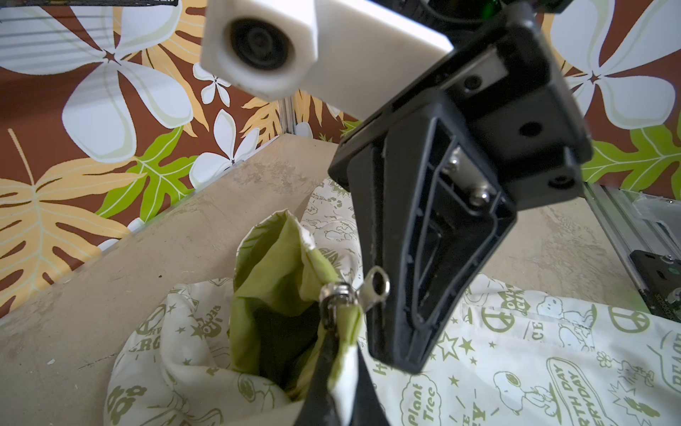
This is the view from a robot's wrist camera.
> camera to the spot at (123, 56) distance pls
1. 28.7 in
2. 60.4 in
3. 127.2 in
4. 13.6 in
4
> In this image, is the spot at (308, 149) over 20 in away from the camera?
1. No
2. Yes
2
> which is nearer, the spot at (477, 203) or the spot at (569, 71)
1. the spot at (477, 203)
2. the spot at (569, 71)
1
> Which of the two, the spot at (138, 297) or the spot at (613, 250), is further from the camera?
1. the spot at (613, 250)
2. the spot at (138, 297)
1
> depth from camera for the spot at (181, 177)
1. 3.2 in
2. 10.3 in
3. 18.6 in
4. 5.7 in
3
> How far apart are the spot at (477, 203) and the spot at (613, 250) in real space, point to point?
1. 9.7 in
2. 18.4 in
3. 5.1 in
2
